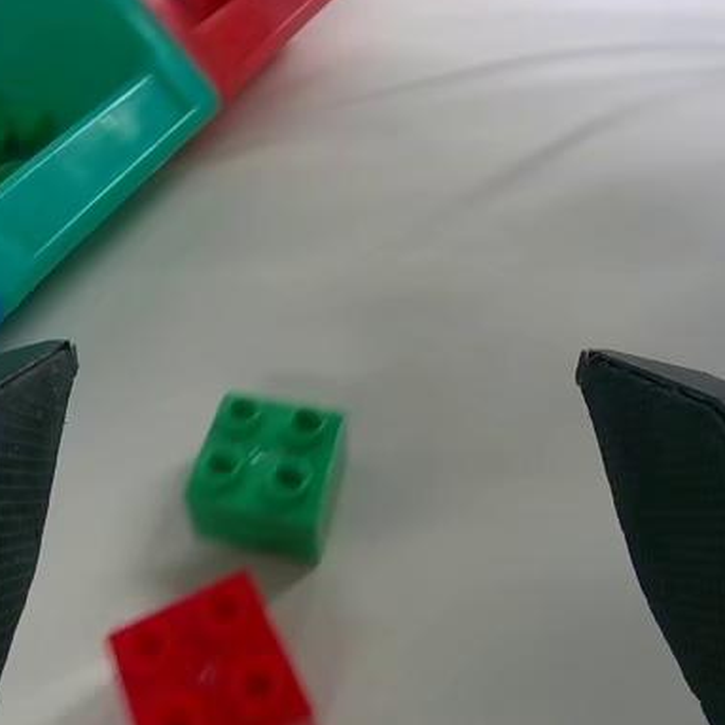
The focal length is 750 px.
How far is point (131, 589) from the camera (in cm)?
17.3
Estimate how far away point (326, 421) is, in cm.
17.9
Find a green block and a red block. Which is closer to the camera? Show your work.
Green block: pixel (262, 491), depth ≈ 17.0 cm
Red block: pixel (207, 676), depth ≈ 14.1 cm
Comparison: 14.1 < 17.0
Closer to the camera: red block
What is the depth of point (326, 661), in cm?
15.6
